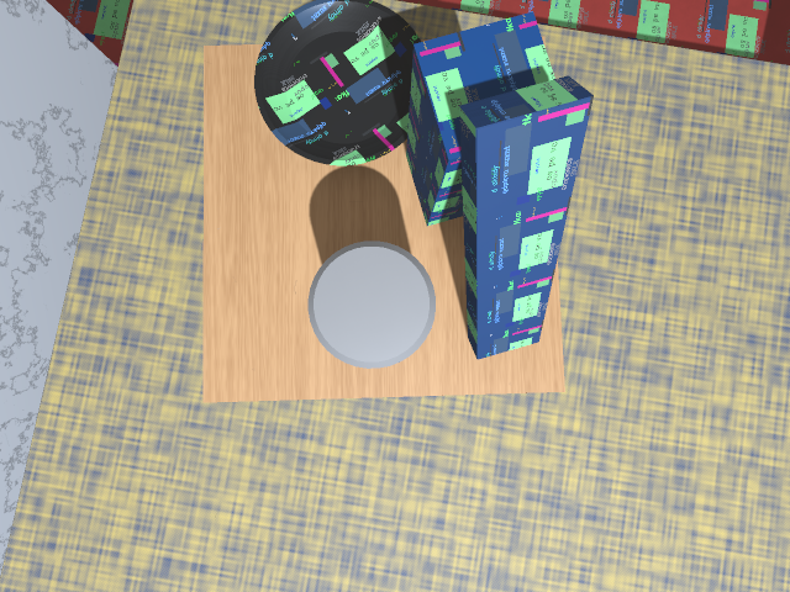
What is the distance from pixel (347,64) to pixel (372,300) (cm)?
23.8 cm
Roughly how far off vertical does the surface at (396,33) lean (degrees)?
61 degrees
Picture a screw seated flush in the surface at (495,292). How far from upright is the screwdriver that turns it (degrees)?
54 degrees
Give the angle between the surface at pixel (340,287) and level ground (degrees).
0 degrees
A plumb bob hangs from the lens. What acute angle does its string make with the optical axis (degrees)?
4 degrees
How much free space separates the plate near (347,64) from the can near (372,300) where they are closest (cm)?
8.4 cm
